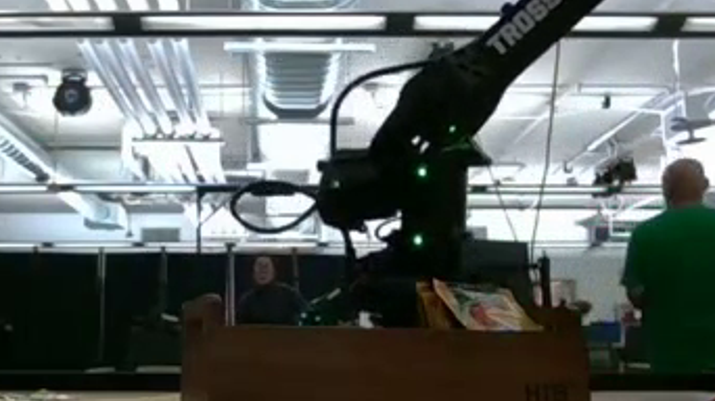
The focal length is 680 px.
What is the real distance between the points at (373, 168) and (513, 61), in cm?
14.4
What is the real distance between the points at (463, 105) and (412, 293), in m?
0.171
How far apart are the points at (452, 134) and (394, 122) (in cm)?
5.3
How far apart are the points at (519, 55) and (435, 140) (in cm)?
9.4
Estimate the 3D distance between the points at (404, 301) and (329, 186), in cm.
16.4
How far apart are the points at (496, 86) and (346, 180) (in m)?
0.151
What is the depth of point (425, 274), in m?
0.580
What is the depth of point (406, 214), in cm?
59.3
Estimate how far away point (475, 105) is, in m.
0.579
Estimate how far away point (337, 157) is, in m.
0.655
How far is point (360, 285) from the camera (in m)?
0.546
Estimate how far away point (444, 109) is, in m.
0.573
